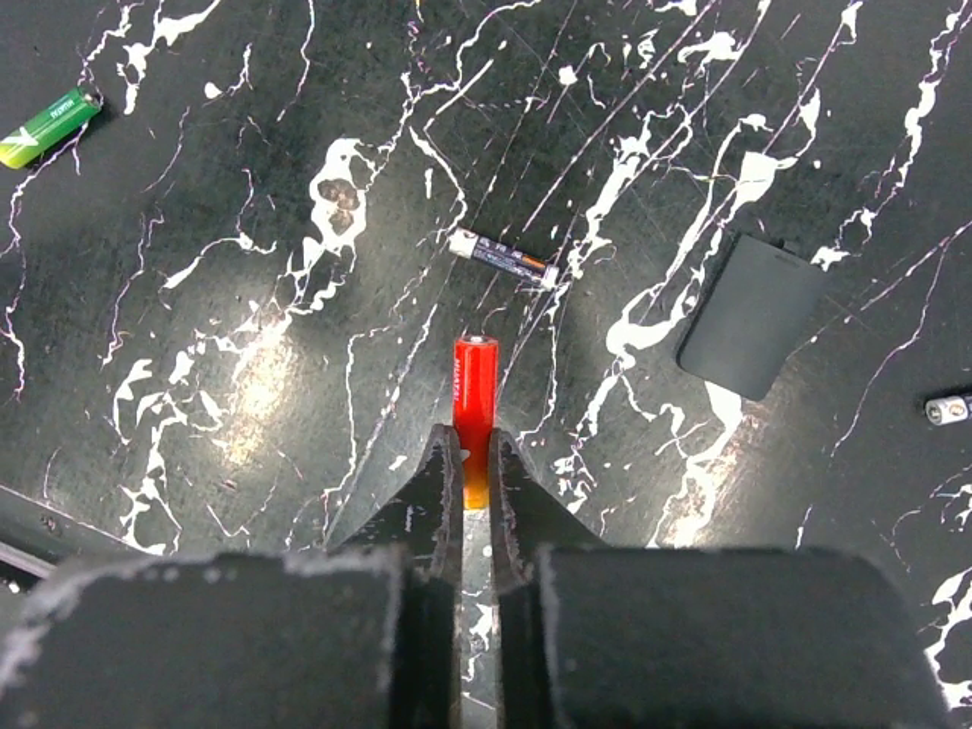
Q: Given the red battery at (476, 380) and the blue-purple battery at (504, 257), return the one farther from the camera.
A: blue-purple battery
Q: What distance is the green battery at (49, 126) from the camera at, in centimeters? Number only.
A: 22.5
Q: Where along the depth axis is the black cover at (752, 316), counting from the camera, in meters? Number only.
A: 0.228
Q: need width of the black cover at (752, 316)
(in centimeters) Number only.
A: 3.9
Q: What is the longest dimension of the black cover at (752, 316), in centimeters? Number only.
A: 5.5
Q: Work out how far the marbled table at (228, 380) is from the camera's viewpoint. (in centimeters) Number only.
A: 24.9
